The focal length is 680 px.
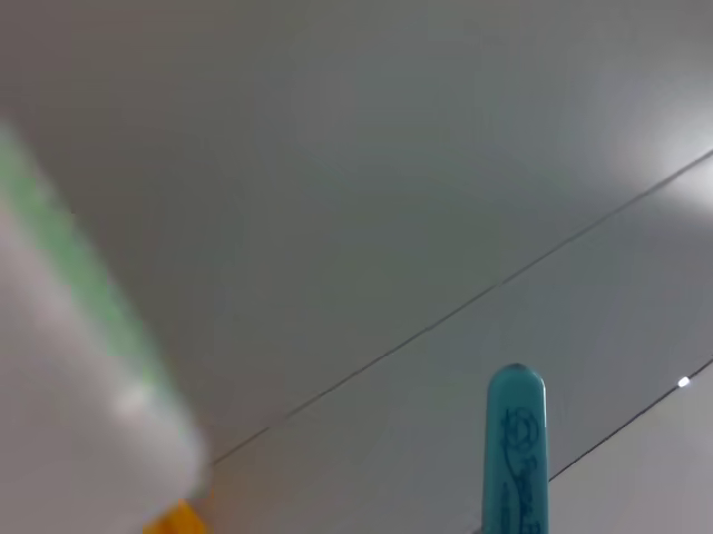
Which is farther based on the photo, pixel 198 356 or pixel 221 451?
pixel 221 451

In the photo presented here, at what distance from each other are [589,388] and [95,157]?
0.64 m

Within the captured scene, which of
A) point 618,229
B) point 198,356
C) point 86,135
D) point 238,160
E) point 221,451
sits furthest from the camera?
point 618,229

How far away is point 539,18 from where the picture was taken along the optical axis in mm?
453

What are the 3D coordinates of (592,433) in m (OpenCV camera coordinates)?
(0.309, 0.209, 0.869)

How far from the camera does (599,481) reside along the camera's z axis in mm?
868

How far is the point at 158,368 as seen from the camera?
445 mm

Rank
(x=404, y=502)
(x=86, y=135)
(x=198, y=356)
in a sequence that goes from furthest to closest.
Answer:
(x=404, y=502), (x=198, y=356), (x=86, y=135)

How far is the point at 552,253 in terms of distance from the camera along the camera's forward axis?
23.77 inches

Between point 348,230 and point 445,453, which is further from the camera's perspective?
point 445,453

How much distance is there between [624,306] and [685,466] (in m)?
0.28

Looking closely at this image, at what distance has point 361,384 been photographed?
565 mm

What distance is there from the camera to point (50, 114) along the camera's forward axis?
0.33 meters

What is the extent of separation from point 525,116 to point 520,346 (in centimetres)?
25.5

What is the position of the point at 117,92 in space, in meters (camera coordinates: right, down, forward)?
(-0.114, -0.087, 0.336)

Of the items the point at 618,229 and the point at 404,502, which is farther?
the point at 404,502

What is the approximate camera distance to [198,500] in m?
0.54

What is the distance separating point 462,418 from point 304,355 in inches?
9.56

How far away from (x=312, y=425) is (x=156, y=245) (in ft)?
0.77

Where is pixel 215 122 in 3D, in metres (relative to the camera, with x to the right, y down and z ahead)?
(-0.073, -0.080, 0.371)

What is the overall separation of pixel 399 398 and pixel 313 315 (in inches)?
6.20

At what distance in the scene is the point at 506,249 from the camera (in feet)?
1.86

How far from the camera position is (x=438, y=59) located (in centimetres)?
42.7
